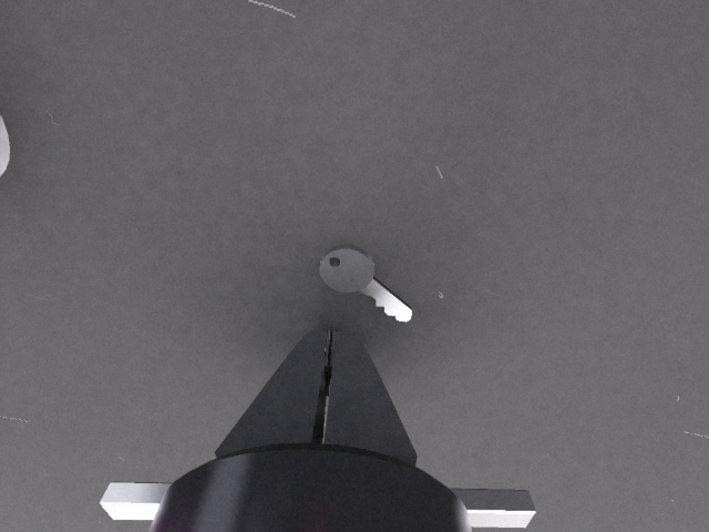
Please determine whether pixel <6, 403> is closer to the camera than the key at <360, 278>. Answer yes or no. No
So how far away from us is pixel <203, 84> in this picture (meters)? 0.096 meters
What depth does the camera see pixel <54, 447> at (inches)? 8.8 inches
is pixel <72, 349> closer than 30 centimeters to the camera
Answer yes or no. Yes
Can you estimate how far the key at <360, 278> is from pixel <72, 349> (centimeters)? 13.9 centimeters
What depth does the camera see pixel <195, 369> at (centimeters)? 16.9 centimeters
